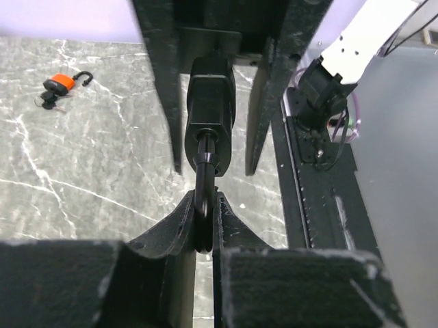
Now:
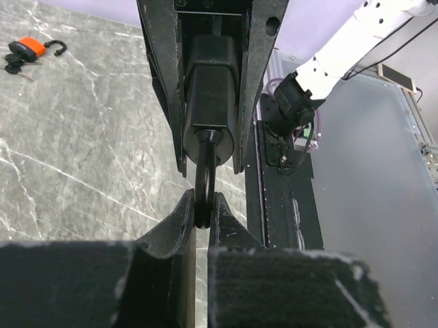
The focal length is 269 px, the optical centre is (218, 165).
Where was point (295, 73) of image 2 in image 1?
[320, 58]
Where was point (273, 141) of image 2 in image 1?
[306, 136]
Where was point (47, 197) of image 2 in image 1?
[85, 220]
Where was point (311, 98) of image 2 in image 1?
[341, 82]
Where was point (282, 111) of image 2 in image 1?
[310, 102]
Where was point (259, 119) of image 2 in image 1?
[288, 115]
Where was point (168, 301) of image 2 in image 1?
on the gripper
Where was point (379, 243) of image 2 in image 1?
out of view
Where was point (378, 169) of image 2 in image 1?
[437, 150]
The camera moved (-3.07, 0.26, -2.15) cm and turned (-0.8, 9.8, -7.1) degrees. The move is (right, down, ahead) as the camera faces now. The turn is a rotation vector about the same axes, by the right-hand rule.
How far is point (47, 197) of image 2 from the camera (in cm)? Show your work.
Same point in image 1: (85, 220)
Lens distortion: small
With the camera's turn undone = (85, 220) rotated by (0.8, -9.8, 7.1) degrees = (16, 200)
Disparity in x = 16 − 47 = -31 px
Pixels from centre = 16 − 218 = -202 px
Depth = (focal length × move right − pixels from centre × move ahead) / disparity = (269 × (-3.07) − (-202) × (-2.15)) / (-31) = (-825.83 − 434.3) / (-31) = -1260.13 / (-31) = 40.6 cm
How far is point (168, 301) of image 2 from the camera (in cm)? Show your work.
Same point in image 1: it moves with the camera, so can't triangulate
Depth ≈ 5.8 cm
